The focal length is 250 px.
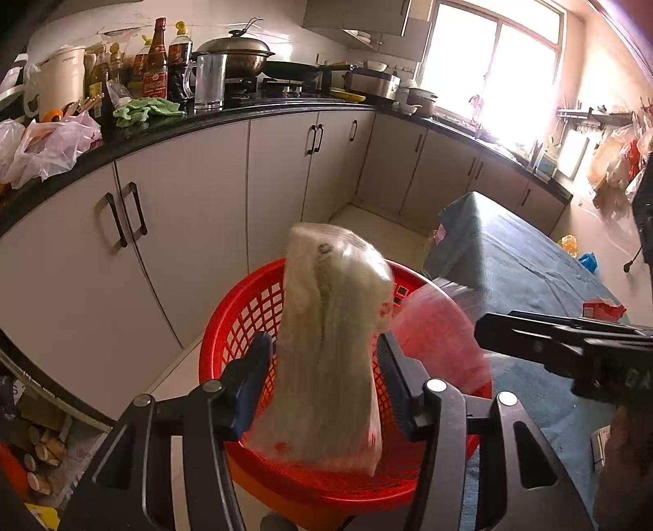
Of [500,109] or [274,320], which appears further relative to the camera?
[500,109]

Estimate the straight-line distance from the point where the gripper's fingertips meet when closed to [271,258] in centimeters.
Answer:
101.4

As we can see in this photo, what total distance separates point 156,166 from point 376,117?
1.457 m

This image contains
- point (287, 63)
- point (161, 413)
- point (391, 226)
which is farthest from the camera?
point (391, 226)

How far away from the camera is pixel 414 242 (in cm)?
165.4

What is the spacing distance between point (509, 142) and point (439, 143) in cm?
83.3

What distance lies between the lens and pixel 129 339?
512mm

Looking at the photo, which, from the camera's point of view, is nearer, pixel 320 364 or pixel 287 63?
pixel 320 364

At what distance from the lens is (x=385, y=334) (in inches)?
4.07

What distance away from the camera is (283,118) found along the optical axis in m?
0.700

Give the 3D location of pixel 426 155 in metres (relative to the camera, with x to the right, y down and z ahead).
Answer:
(0.653, -0.743, 1.405)

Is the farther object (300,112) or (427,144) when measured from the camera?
(427,144)

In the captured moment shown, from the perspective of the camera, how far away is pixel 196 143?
1.551 ft

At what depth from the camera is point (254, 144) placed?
0.656 meters

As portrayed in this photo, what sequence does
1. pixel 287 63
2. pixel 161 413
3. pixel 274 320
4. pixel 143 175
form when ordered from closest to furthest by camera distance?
pixel 161 413 < pixel 274 320 < pixel 143 175 < pixel 287 63

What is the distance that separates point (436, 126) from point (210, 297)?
1559mm

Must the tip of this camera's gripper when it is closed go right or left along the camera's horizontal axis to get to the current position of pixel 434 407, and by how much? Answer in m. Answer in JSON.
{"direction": "right", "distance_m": 0.035}

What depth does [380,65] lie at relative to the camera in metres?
1.196

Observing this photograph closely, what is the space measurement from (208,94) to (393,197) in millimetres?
1444

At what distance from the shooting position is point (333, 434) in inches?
3.48

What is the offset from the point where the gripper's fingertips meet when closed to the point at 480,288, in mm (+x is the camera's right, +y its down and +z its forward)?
(176, -16, 113)

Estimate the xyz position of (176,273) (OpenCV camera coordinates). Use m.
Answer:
(-0.414, 0.005, 0.610)

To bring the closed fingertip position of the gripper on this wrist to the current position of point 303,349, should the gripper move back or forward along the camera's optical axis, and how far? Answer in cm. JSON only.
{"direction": "back", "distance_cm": 3.4}

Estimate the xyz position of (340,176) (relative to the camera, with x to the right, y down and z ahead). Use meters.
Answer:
(0.090, -0.554, 1.394)

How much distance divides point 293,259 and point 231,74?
0.956 metres

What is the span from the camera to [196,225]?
609 mm

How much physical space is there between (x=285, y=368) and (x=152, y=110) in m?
0.632
